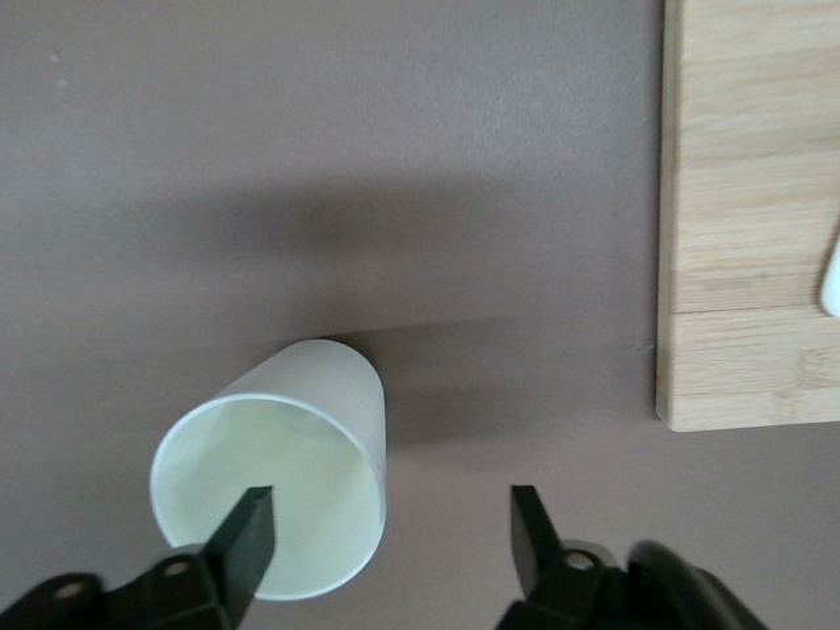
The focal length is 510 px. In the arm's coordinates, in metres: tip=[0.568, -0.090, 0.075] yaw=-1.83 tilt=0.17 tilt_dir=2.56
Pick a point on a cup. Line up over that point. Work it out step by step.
Cup: at (295, 427)
Going straight down, the gripper lands at: (406, 401)
Offset right in the image ≈ -0.051 m
Offset up in the image ≈ -0.010 m
Image right, in the arm's axes = (cos(yaw), sin(yaw)) = (cos(-1.83), sin(-1.83)) = (-0.256, -0.967)
Image up, in the arm's axes = (-sin(yaw), cos(yaw)) = (0.967, -0.256)
Move = offset right * image right + offset up * image up = -0.051 * (-0.256, -0.967) + (-0.010) * (0.967, -0.256) = (0.003, 0.052) m
Target = tip + move = (0.568, -0.090) + (0.003, 0.052) = (0.571, -0.038) m
Length of the move = sqrt(0.003^2 + 0.052^2) = 0.052 m
Lined up already (within 0.02 m)? 0.052 >= 0.02, so no
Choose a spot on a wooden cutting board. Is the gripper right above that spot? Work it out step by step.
Wooden cutting board: at (751, 85)
Going straight down, the gripper lands at: (406, 401)
Offset right in the image ≈ 0.126 m
Offset up in the image ≈ 0.132 m
Image right, in the arm's axes = (cos(yaw), sin(yaw)) = (cos(-1.83), sin(-1.83)) = (-0.256, -0.967)
Image up, in the arm's axes = (-sin(yaw), cos(yaw)) = (0.967, -0.256)
Move = offset right * image right + offset up * image up = 0.126 * (-0.256, -0.967) + 0.132 * (0.967, -0.256) = (0.095, -0.156) m
Target = tip + move = (0.568, -0.090) + (0.095, -0.156) = (0.663, -0.246) m
Length of the move = sqrt(0.095^2 + (-0.156)^2) = 0.183 m
Lined up (within 0.02 m)? 0.183 >= 0.02, so no
